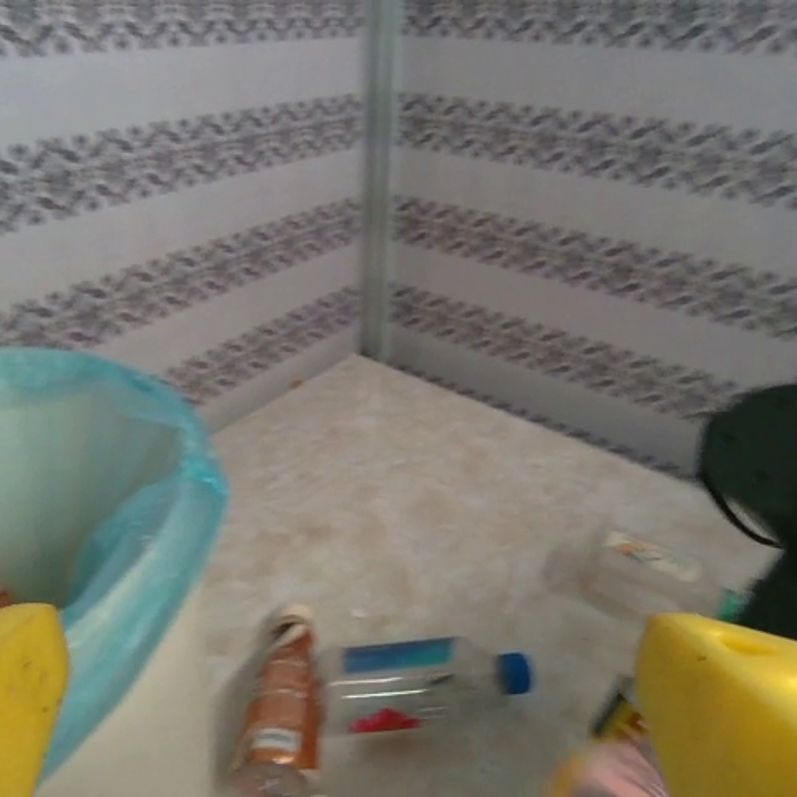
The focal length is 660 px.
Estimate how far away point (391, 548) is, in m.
0.669
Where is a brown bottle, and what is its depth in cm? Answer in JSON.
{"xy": [278, 699], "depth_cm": 45.8}
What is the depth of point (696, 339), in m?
0.755
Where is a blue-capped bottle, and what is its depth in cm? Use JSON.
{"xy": [427, 681], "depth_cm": 50.4}
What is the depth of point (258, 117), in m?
0.744
